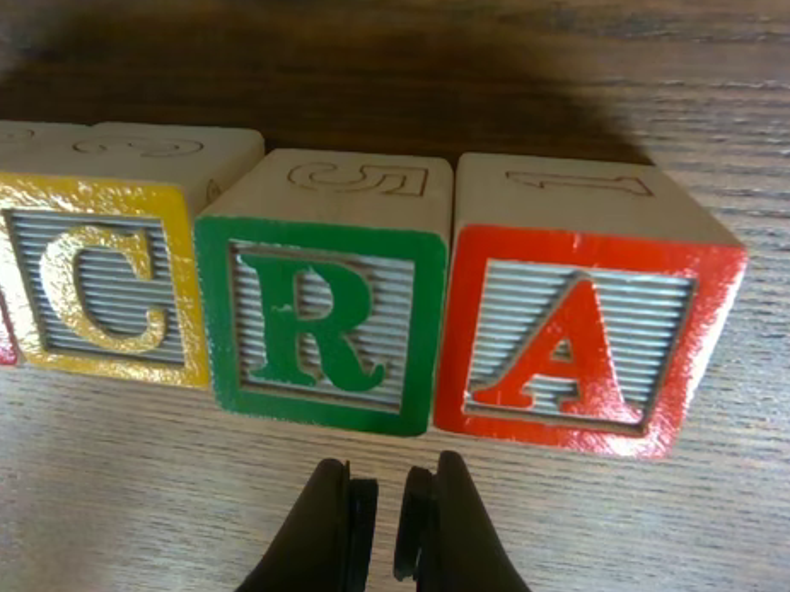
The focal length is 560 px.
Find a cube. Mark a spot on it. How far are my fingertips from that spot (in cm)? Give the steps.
Where the fingertips would meet: at (352, 489), depth ≈ 9.5 cm
Cube: at (321, 239), depth ≈ 6.2 cm
Forward = object depth − fingertip depth = 6.2 − 9.5 = -3.3 cm
Right of the fingertips ≈ -0.3 cm
Down from the fingertips ≈ -4.0 cm
Total distance = √(forward² + right² + down²) = √((-3.3)² + (-0.3)² + (-4.0)²) = 5.2 cm
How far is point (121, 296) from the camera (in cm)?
7.3
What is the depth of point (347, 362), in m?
0.070
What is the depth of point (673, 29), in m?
0.074
